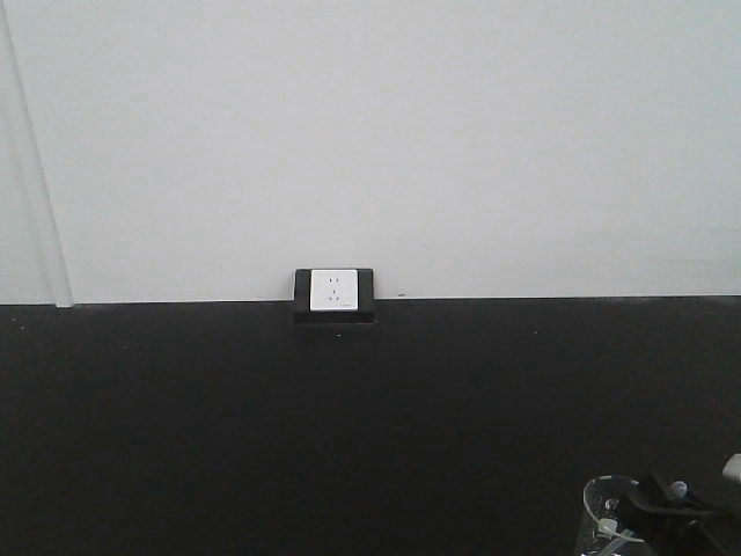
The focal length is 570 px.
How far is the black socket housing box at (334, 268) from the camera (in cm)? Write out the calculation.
Opposite edges: (295, 269), (372, 268)
Real size ≈ 14.6 cm
Apparent size = √((372 − 295)² + (269 − 268)²) = 77 px
Depth = focal length × real size / apparent size = 570 × 14.6 / 77 = 108.1 cm
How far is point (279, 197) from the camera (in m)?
1.022
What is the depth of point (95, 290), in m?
1.093
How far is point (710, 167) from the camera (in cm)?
102.3
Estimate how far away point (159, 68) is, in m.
0.930
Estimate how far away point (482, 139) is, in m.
0.989
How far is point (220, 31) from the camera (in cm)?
90.7
